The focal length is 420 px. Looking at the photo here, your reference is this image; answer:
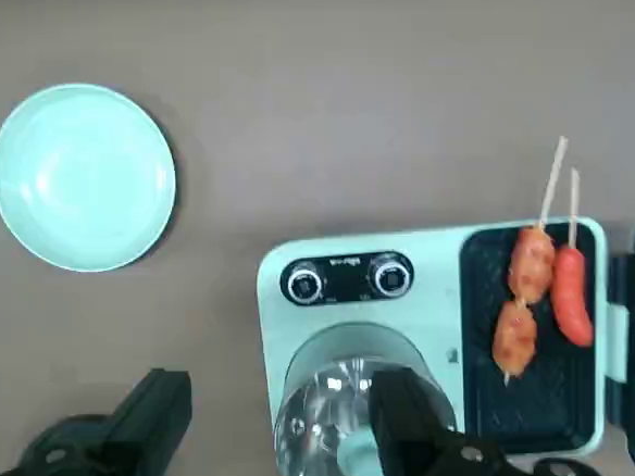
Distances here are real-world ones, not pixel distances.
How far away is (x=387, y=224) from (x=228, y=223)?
17.8cm

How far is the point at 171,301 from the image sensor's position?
1.582 feet

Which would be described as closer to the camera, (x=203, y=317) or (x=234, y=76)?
(x=234, y=76)

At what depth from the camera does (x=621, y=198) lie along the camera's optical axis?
1.542 feet

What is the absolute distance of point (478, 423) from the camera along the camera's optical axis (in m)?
0.447

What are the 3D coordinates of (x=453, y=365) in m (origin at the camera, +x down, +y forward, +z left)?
(0.133, 0.435, -0.141)

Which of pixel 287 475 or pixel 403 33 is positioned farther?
pixel 403 33

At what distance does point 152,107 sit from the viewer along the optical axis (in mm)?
457

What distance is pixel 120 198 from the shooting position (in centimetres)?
46.0

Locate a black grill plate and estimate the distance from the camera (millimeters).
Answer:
(535, 398), 444 millimeters

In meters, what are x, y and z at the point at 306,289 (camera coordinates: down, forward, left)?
(0.050, 0.408, 0.011)

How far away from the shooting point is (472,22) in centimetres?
44.7

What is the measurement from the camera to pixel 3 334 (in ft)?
1.588

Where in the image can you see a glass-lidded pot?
[335,409]

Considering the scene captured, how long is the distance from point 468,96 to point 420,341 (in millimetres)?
267

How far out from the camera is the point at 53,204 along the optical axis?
18.08 inches

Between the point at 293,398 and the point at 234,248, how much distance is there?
0.195 metres

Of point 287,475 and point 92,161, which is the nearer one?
point 287,475

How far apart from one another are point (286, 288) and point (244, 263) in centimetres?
7.8
